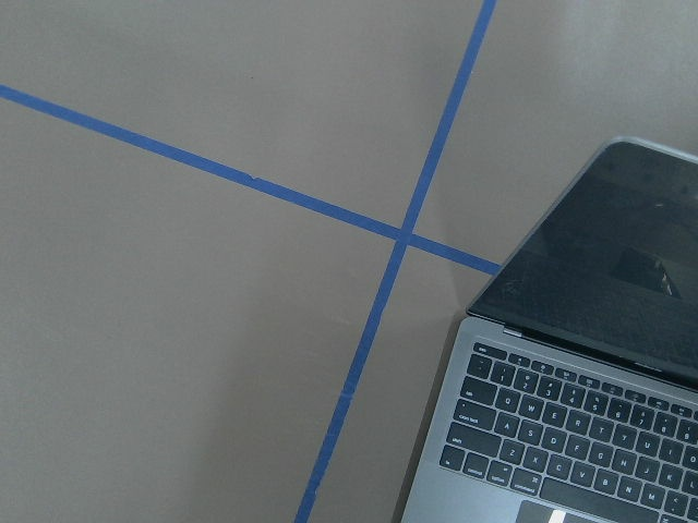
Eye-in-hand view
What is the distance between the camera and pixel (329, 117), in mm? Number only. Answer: 419
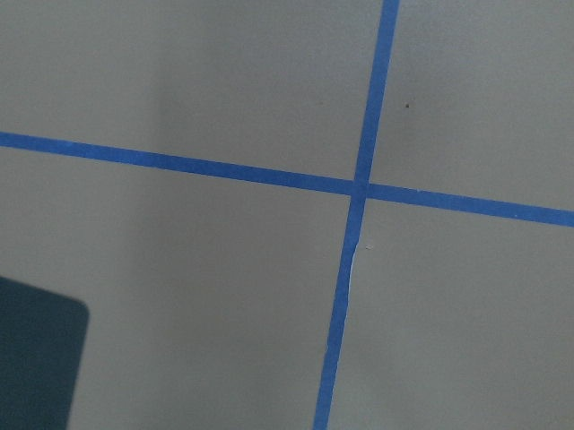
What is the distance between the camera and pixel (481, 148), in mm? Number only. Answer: 266
